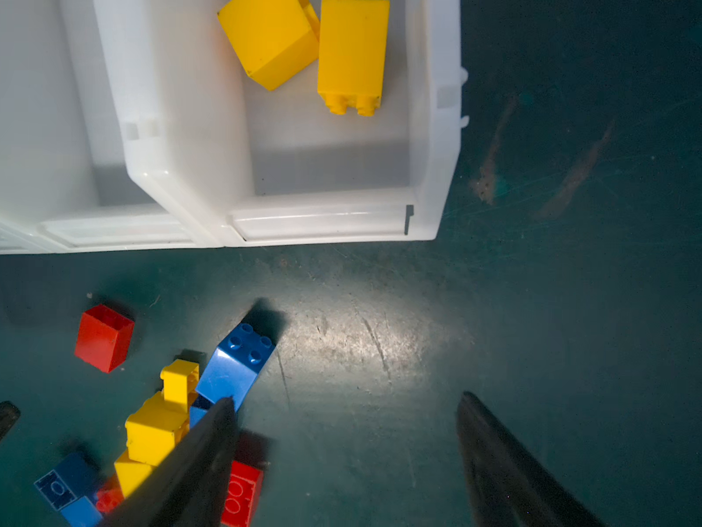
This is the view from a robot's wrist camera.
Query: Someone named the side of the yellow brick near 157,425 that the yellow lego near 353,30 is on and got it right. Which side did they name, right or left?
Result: right
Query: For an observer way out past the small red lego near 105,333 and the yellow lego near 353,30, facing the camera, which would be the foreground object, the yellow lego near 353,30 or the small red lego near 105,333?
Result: the small red lego
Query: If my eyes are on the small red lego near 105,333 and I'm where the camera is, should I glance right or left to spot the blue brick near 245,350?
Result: right
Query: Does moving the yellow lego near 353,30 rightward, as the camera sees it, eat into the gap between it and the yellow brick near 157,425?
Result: no
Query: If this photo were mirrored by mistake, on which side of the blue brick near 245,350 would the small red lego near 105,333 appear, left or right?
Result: right
